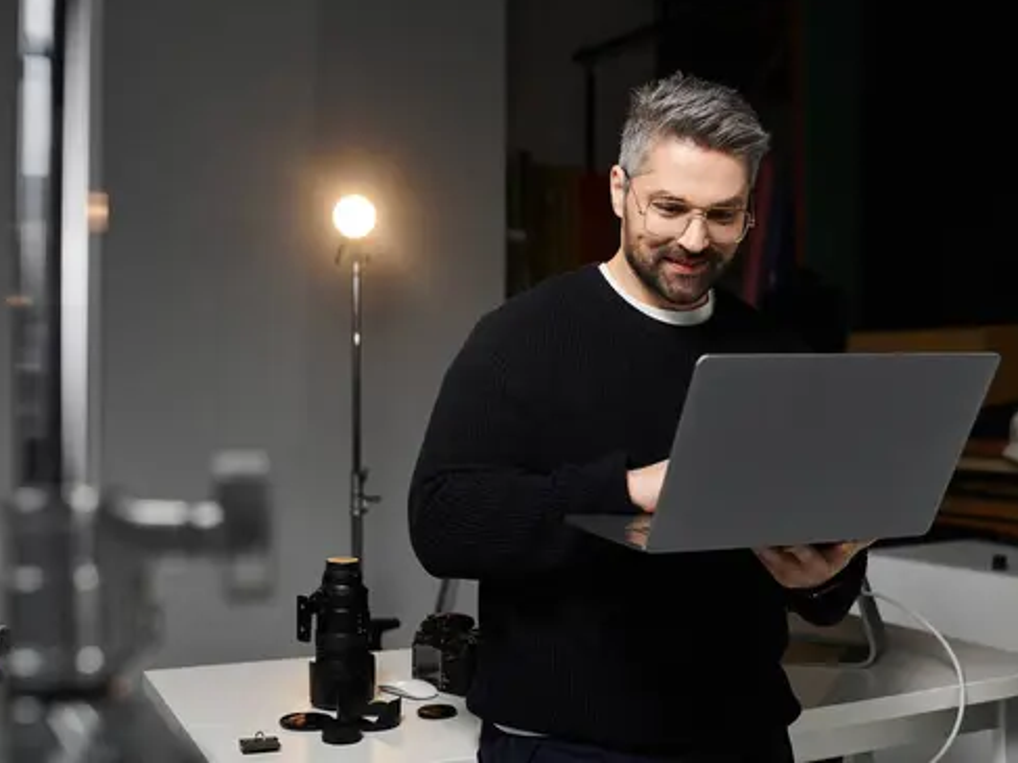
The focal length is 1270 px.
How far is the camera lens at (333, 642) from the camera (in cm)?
168.8
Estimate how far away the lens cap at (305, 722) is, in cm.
165.8
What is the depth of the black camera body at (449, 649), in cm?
181.5
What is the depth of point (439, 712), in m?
1.72
